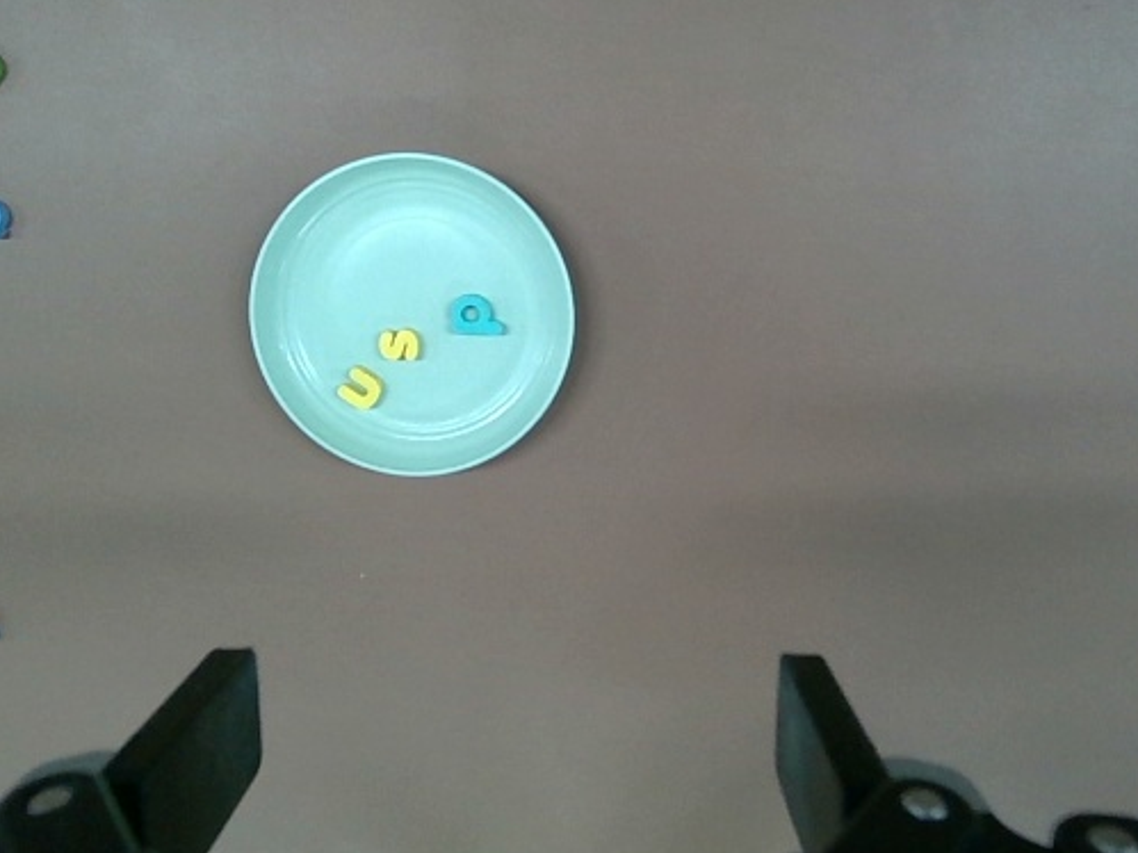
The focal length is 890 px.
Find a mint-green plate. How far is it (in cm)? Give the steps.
Location: (393, 236)
Edges: (249, 314), (573, 314)
Span in pixels = 573 − 249 = 324 px
Real span ≈ 19.9 cm
Distance from the camera = focal length × real span / span in pixels = 890 × 19.9 / 324 = 54.7 cm
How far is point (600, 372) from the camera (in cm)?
56.9
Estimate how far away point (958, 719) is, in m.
0.609
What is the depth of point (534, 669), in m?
0.606
